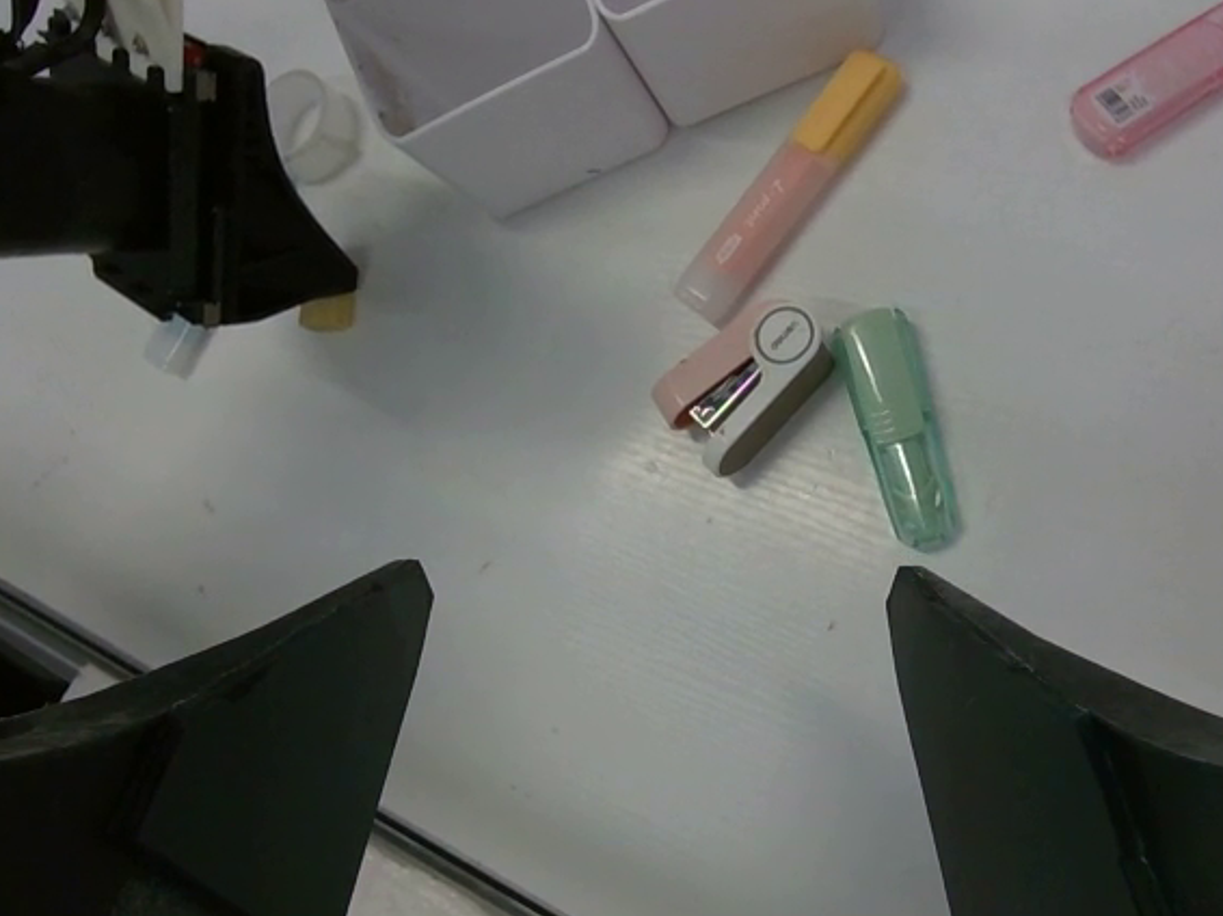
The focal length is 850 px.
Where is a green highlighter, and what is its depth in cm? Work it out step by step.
Location: (876, 351)
Edges: (864, 313), (944, 546)
Size in pixels = √((944 − 864)² + (546 − 313)²) = 246 px
Real size ≈ 8.5 cm
Distance = focal length × real size / size in pixels = 850 × 8.5 / 246 = 29.4 cm
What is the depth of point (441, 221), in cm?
39.1
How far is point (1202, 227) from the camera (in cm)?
27.6
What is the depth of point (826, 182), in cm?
32.4
